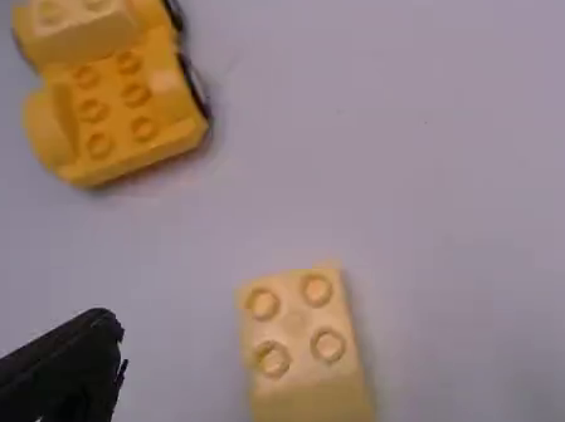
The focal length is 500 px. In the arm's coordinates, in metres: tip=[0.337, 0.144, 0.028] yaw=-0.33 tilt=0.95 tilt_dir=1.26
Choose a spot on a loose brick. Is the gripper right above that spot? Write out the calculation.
Loose brick: at (308, 359)
Spot straight below the gripper: (364, 361)
Offset right in the picture: about -0.016 m
Offset up in the picture: about 0.001 m
Picture right, in the arm's axes = (cos(yaw), sin(yaw)) = (cos(-0.33), sin(-0.33)) = (0.946, -0.324)
Picture up, in the arm's axes = (-sin(yaw), cos(yaw)) = (0.324, 0.946)
Move = offset right * picture right + offset up * picture up = -0.016 * (0.946, -0.324) + 0.001 * (0.324, 0.946) = (-0.015, 0.006) m
New position = tip + move = (0.337, 0.144) + (-0.015, 0.006) = (0.322, 0.150) m
Distance to move = sqrt((-0.015)^2 + 0.006^2) = 0.016 m
Lined up (within 0.02 m)? 0.016 < 0.02, so yes
